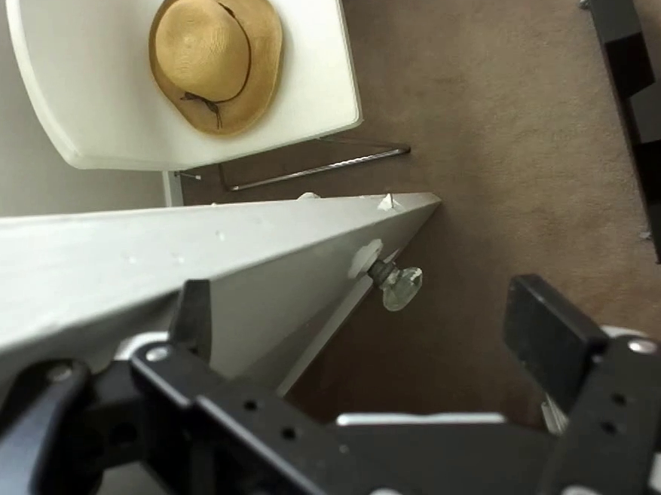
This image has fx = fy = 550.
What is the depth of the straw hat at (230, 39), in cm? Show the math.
True span ≈ 28.2 cm
Endpoints: (170, 100), (269, 1)
Apparent span = sqrt((269 - 170)^2 + (100 - 1)^2) = 140 px
Depth = focal length * true span / apparent span = 550 * 28.2 / 140 = 110.8 cm
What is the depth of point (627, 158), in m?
1.349
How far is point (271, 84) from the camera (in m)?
1.105
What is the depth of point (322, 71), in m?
1.079
